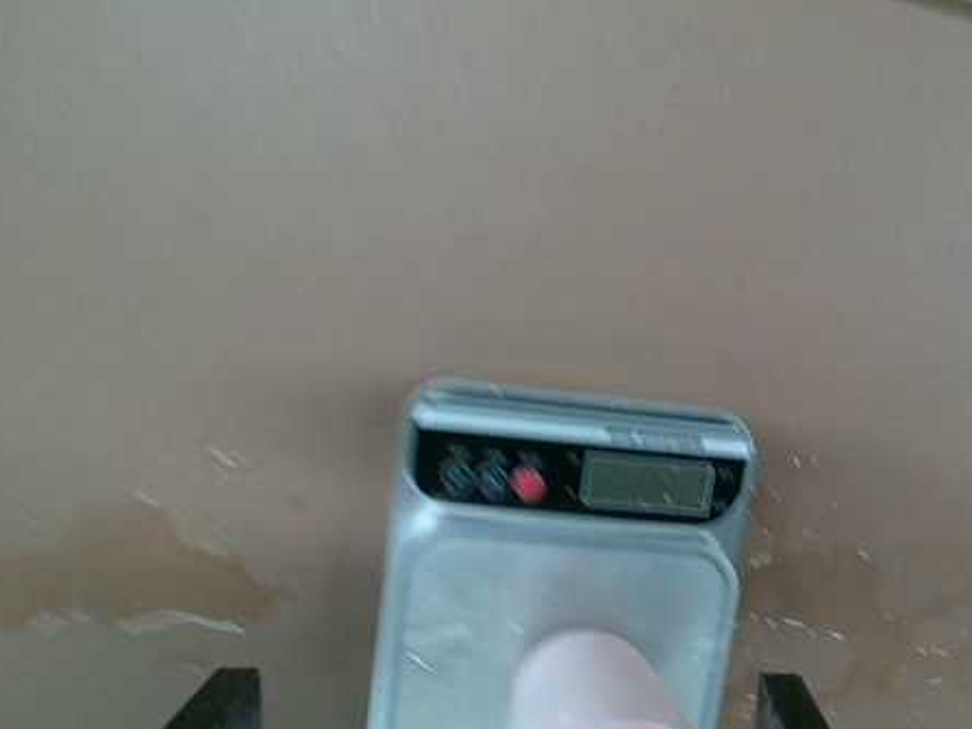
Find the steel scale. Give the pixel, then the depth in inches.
<494, 649>, 13.7 inches

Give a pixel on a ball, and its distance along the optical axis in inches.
There isn't a ball in this view.

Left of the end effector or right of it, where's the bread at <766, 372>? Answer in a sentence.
The camera can't see the bread from here.

